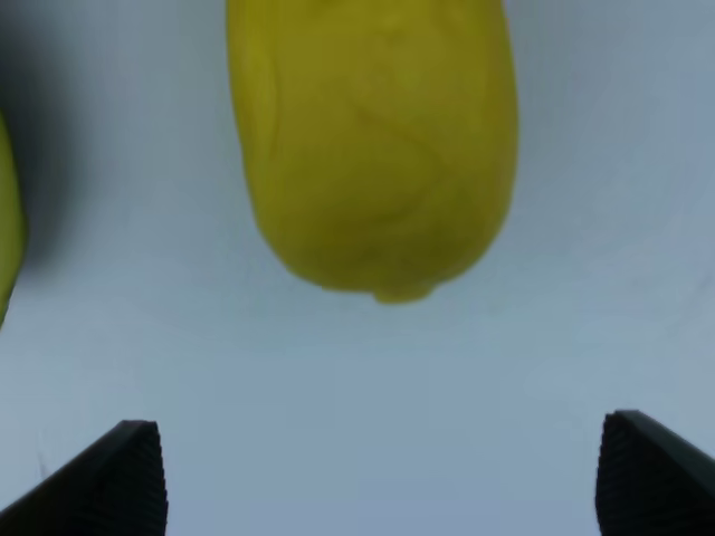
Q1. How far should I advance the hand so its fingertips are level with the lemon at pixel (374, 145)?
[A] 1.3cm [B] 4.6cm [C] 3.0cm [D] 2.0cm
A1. [C]

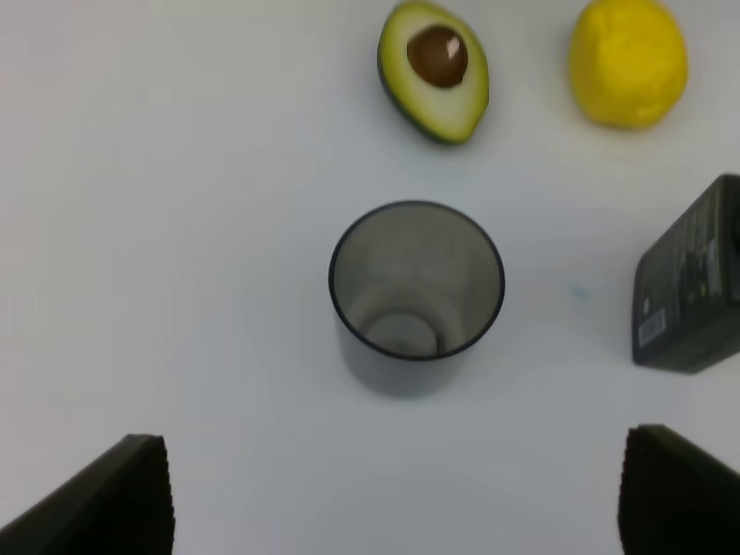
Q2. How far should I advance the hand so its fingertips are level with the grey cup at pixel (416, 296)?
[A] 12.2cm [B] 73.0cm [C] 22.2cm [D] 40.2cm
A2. [C]

